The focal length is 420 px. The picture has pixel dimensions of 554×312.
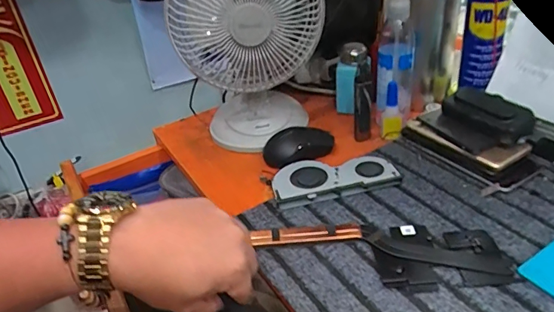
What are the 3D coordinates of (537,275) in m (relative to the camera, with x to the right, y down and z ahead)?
(0.234, 0.108, 0.380)

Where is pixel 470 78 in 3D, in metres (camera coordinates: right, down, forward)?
(0.272, -0.110, 0.596)

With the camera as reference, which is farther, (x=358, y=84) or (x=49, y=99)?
(x=49, y=99)

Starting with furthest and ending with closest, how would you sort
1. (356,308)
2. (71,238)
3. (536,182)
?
(536,182) → (356,308) → (71,238)

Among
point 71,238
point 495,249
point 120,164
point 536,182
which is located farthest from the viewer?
point 120,164

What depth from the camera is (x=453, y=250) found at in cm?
41.8

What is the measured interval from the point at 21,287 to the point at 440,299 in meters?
0.335

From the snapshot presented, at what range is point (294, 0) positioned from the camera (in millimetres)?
562

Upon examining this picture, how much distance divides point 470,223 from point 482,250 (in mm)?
43

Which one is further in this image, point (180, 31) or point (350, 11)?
point (350, 11)

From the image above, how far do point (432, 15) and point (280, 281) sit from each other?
45.0 cm

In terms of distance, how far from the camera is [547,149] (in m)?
0.511

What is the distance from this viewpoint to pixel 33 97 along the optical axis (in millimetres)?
1201

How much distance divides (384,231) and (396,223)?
0.024 meters

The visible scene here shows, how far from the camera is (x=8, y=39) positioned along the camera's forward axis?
115.3 centimetres

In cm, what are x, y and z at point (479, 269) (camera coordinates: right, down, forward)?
(18.9, 10.7, 39.6)

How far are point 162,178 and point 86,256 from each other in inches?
14.90

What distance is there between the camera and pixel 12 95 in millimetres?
1222

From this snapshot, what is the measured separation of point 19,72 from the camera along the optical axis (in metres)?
1.186

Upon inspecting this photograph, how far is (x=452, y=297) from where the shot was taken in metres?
0.374

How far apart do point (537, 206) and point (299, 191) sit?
26.3 centimetres

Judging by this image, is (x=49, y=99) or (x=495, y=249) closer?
(x=495, y=249)

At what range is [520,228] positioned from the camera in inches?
17.26
